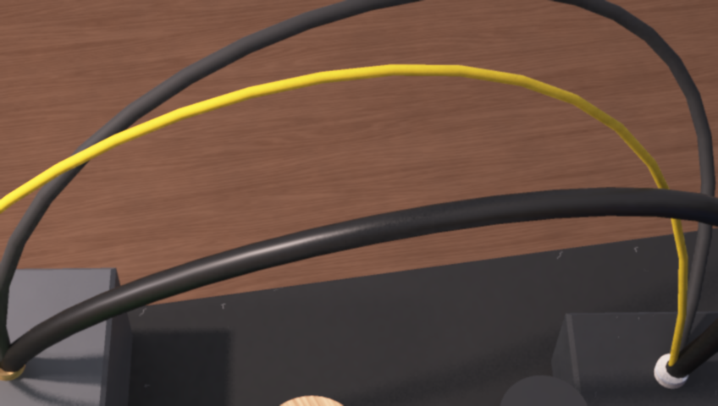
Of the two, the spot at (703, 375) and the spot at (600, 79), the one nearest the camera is the spot at (703, 375).
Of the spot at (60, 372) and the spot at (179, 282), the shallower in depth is the spot at (179, 282).
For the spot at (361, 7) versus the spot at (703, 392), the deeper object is the spot at (703, 392).
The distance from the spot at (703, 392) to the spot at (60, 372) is 27.5 centimeters.
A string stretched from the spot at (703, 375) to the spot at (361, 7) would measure 23.4 centimeters.
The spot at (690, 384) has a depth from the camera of 59.9 centimeters.
